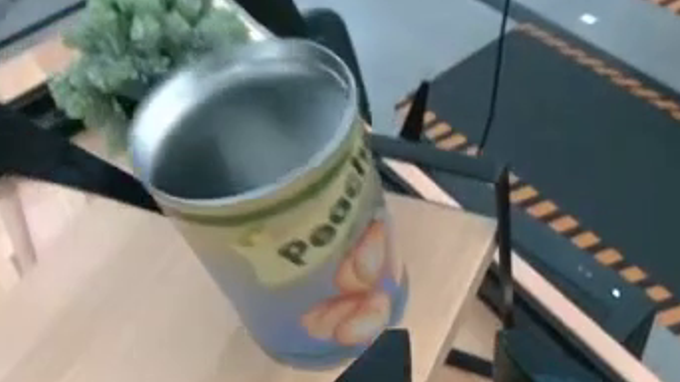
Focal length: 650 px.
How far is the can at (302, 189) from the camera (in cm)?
18.9
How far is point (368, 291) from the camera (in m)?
0.212
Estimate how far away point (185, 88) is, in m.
0.191
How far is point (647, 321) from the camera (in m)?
0.799
